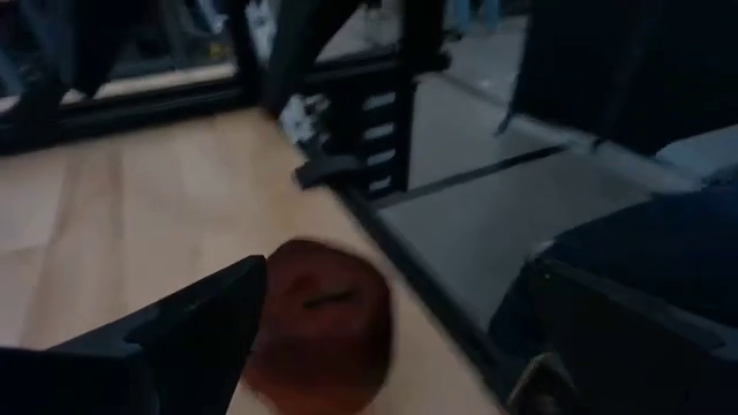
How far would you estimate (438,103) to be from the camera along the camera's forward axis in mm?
2583

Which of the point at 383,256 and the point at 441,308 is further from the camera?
the point at 383,256

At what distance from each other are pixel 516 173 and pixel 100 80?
1946mm

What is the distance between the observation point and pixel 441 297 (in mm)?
213

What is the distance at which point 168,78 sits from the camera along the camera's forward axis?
0.464 m

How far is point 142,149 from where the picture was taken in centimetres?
36.3

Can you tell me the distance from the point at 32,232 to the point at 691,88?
79.66 inches

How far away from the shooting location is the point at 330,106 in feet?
1.524

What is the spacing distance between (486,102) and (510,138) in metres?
0.542

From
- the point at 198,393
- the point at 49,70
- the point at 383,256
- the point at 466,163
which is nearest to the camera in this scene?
the point at 198,393

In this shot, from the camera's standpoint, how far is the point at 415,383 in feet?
0.571

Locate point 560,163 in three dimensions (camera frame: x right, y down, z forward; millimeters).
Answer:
(999, -253, 1959)

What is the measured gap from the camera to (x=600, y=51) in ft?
5.574

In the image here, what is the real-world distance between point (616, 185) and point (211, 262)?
202.9cm

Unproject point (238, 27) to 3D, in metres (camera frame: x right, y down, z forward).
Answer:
(-0.139, -0.191, 0.386)

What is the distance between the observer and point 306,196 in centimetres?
29.5

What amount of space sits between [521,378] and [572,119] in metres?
2.136

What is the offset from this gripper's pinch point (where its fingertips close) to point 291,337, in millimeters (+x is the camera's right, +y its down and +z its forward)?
(-37, 22, 13)

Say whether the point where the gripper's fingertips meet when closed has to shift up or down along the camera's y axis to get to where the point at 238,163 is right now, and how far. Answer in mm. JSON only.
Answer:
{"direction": "up", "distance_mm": 63}

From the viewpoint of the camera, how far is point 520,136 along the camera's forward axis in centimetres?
218.0

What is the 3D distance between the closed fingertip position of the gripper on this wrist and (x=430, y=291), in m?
0.114

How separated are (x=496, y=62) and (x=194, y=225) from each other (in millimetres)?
3478

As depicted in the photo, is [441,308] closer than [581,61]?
Yes

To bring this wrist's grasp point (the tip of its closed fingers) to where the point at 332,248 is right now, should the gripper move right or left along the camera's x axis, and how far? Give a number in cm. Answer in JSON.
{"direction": "left", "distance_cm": 2.5}

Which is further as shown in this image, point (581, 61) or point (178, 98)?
point (581, 61)

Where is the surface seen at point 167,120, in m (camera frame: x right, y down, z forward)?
(-0.223, -0.099, 0.405)

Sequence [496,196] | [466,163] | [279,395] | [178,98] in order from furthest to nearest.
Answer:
[466,163] → [496,196] → [178,98] → [279,395]
